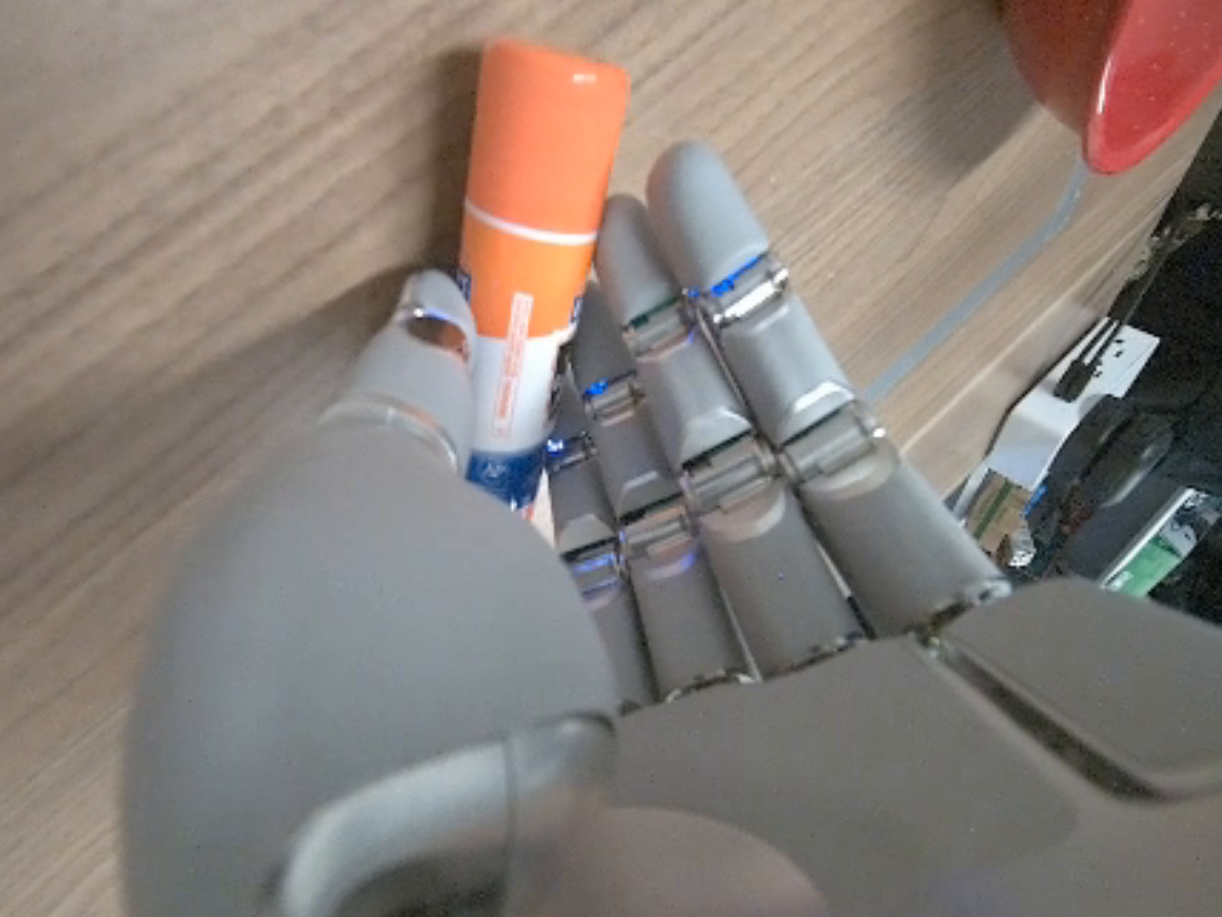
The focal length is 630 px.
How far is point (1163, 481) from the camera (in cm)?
135.6
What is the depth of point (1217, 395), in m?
1.080
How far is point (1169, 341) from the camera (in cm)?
110.7
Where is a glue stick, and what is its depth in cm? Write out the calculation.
Pixel: (532, 249)
Edges: (462, 266), (582, 293)
Apparent size = √((582 − 462)² + (293 − 266)²) = 123 px
Physical size ≈ 2.3 cm
Distance from the camera = focal length × physical size / apparent size = 630 × 2.3 / 123 = 11.8 cm
